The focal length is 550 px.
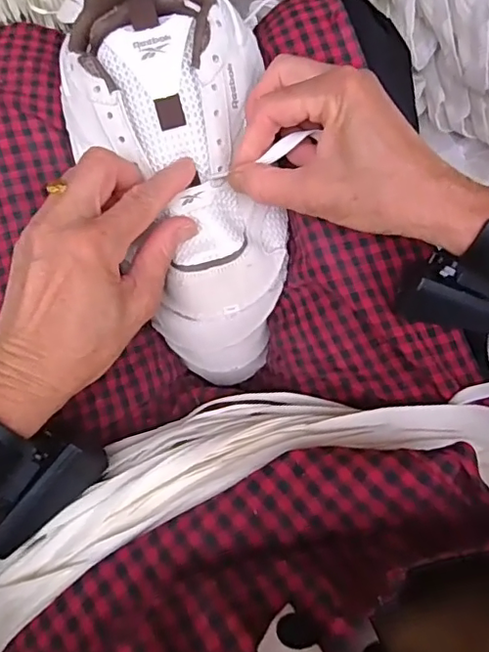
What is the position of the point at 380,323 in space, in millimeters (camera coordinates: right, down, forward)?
(82, -4, 333)

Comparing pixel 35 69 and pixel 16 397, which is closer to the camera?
pixel 16 397

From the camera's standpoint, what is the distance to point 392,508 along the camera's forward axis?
0.892ft

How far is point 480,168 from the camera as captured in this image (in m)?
0.777

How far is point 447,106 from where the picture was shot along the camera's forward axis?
2.488 ft

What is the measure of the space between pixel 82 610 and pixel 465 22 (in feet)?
2.259

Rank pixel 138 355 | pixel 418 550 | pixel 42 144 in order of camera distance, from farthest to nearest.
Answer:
1. pixel 138 355
2. pixel 42 144
3. pixel 418 550

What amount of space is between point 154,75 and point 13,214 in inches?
4.91

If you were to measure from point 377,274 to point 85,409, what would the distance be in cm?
19.9

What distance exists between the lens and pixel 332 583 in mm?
241

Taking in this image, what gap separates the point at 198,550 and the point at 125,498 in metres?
0.055

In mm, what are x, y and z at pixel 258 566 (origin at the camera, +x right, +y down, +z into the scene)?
(6, 102, 257)

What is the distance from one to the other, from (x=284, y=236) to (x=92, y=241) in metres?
0.138

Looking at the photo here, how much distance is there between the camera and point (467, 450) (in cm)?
26.7

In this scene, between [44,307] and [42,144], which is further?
[42,144]

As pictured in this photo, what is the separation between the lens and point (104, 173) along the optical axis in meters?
0.285

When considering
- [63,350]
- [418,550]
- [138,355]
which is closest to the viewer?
[418,550]

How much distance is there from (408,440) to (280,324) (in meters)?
0.115

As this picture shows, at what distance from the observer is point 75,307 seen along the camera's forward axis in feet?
0.911

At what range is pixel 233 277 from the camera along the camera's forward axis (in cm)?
33.7

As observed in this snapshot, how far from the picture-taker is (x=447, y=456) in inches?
10.53

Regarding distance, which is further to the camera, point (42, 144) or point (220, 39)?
point (42, 144)

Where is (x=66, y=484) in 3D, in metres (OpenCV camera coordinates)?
(-0.097, 0.083, 0.315)
